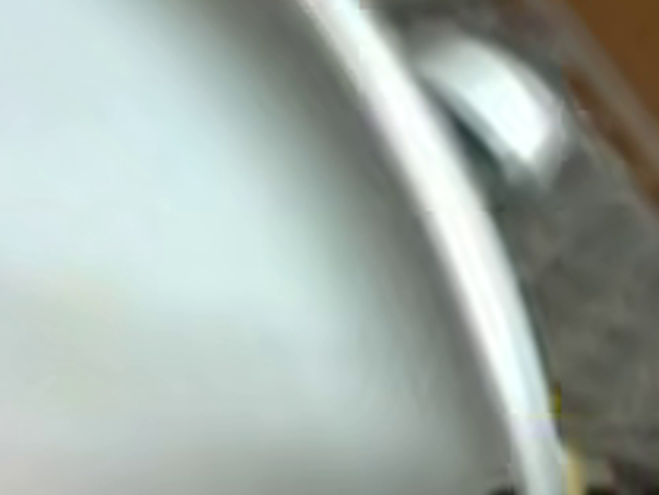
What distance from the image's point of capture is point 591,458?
1.935ft

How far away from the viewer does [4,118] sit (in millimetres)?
120

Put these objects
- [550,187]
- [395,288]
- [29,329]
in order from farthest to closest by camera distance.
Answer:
1. [550,187]
2. [29,329]
3. [395,288]

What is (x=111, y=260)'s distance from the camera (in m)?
0.114

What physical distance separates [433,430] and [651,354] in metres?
0.617

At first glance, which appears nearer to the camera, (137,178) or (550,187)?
(137,178)

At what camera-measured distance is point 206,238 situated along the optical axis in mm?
108

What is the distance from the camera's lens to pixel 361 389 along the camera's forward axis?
0.101m

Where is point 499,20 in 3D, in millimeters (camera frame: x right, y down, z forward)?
(127, -170, 753)

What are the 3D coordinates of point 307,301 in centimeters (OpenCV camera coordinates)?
(-0.2, 0.5, 10.3)

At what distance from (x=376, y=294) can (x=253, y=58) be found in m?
0.026

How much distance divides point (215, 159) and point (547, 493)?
0.047 m

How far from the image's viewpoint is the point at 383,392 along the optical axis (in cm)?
10.0

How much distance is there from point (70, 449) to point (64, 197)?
2.7 cm

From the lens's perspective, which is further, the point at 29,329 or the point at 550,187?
the point at 550,187

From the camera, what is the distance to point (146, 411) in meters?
0.112

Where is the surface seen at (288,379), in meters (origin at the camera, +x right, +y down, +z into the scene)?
(-0.003, 0.013, 0.105)

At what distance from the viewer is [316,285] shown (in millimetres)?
103

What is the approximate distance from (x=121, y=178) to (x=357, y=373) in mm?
33

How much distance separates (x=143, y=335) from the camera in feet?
0.369

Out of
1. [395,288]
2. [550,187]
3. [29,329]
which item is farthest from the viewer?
[550,187]

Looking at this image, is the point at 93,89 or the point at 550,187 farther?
the point at 550,187

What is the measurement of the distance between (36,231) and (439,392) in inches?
1.92
